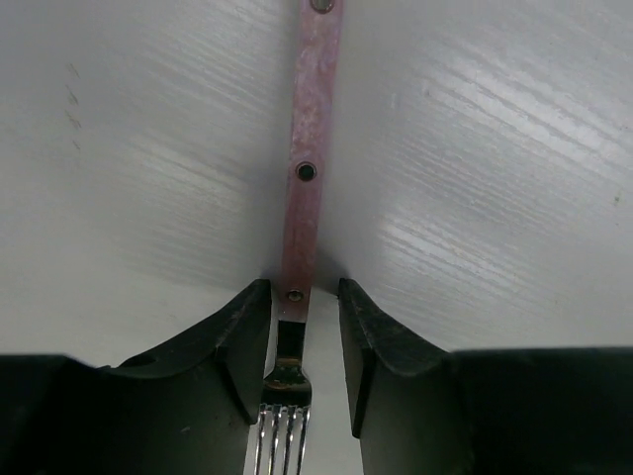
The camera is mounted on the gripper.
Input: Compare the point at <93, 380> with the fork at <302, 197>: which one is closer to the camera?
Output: point at <93, 380>
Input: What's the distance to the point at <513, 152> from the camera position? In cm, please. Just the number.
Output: 12.4
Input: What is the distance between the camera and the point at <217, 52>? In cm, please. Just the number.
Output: 11.1
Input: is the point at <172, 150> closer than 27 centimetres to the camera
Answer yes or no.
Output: yes
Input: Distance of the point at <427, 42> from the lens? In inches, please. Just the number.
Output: 4.3
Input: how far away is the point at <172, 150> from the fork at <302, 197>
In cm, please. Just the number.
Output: 4.5
